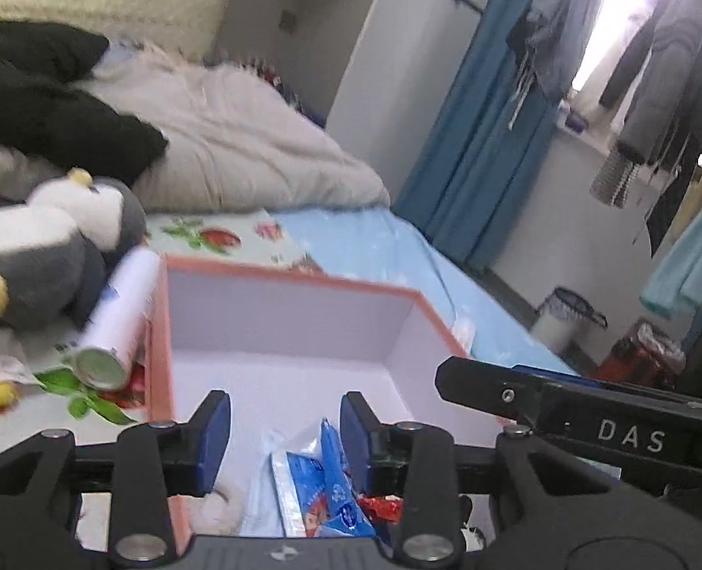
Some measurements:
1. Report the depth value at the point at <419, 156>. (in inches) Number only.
100.3
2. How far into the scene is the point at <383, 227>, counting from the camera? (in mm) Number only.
1039
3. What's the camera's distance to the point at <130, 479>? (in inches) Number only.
2.8
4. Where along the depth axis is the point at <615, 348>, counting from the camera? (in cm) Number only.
157.9
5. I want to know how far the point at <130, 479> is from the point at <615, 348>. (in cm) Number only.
182.5
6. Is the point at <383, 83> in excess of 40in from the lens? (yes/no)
yes
